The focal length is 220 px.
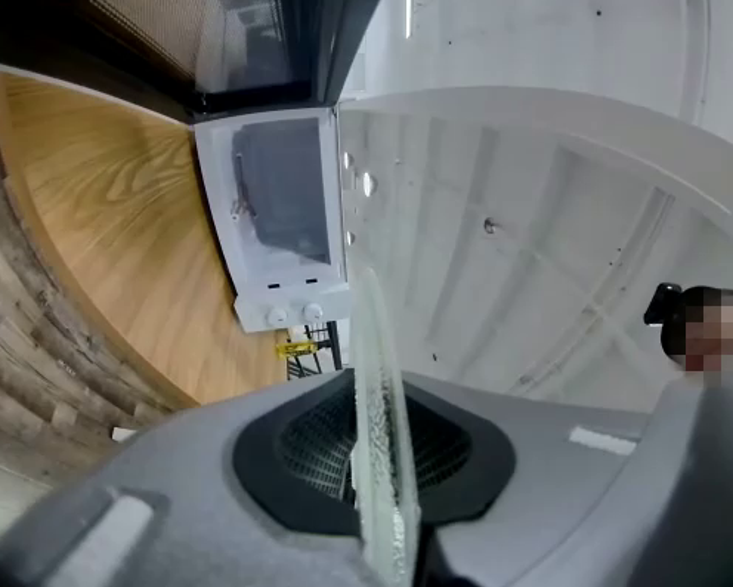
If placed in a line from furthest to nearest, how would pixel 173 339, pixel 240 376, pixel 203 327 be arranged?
pixel 240 376, pixel 203 327, pixel 173 339

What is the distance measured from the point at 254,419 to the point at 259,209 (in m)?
0.389

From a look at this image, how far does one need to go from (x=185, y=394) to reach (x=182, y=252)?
0.192 meters

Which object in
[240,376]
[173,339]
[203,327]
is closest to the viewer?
[173,339]

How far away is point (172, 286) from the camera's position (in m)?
0.233

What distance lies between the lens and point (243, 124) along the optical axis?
0.861ft

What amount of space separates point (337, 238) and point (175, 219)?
27.4 centimetres

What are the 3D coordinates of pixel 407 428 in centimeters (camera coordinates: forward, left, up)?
(8.7, -1.7, -5.6)

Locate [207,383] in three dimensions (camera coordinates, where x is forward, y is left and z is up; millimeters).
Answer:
(286, 234, -141)

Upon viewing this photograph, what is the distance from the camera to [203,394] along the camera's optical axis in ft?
0.877

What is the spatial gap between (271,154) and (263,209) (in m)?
0.101

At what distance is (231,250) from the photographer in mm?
372

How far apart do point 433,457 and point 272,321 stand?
0.417 meters

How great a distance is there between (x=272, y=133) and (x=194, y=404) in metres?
0.419

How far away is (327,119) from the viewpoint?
0.283 metres

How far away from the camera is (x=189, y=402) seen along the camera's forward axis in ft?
0.796

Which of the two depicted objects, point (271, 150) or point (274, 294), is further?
point (274, 294)

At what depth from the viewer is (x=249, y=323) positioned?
43.2cm

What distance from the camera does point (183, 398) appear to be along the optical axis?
9.14 inches

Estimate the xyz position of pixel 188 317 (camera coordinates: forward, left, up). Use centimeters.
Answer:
(26.4, 24.7, -4.0)

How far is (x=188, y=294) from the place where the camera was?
0.270 meters

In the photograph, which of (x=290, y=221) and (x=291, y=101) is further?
(x=290, y=221)
